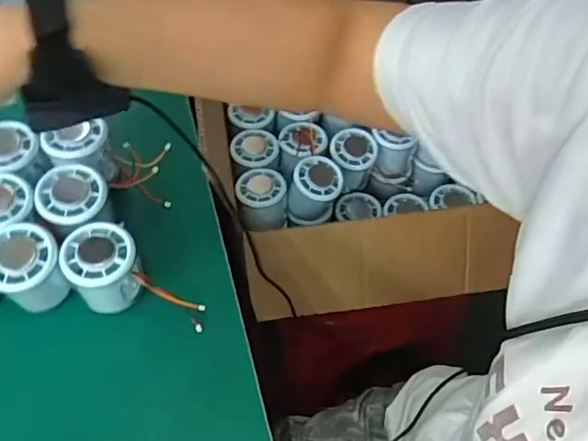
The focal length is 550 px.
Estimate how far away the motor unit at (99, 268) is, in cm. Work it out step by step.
Endpoints: (99, 221), (99, 314)
True size ≈ 7.5 cm
Size in pixels = 314 - 221 = 93 px
Distance from the camera = focal length × true size / size in pixels = 550 × 7.5 / 93 = 44.4 cm
